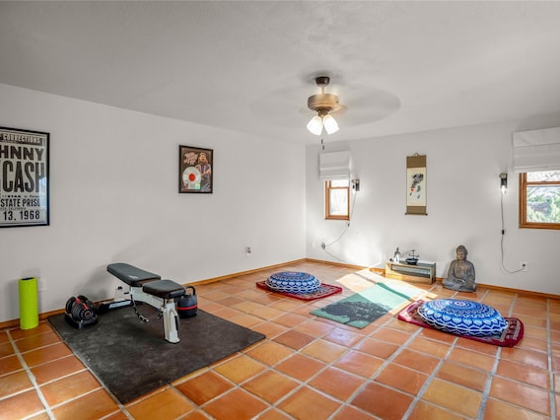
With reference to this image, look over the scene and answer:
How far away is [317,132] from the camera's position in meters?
3.80

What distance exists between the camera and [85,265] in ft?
13.3

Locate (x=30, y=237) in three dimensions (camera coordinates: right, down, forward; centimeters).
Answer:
(-276, 30, 364)

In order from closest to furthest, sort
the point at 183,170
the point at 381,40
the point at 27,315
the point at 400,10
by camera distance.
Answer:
the point at 400,10 → the point at 381,40 → the point at 27,315 → the point at 183,170

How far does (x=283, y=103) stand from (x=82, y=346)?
131 inches

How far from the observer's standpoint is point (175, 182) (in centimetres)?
497

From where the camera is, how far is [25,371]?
2599 mm

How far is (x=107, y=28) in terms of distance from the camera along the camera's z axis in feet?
7.80

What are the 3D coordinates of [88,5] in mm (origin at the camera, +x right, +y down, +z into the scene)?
(-1216, -1296, 2101)

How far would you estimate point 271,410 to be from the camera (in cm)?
217

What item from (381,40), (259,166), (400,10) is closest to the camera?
(400,10)

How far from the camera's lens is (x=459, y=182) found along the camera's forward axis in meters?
5.47

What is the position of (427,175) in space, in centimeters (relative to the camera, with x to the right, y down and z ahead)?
(248, -59, 577)

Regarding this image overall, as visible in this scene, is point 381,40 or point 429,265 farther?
point 429,265

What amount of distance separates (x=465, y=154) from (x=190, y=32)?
4.65 metres

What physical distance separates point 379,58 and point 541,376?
2826 mm

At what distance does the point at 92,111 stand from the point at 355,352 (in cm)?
403

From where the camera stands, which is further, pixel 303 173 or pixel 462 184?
pixel 303 173

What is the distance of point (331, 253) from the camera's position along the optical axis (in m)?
6.98

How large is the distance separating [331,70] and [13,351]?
384 cm

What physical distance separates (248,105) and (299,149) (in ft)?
9.94

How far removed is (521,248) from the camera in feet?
16.4

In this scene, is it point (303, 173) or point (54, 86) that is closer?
point (54, 86)
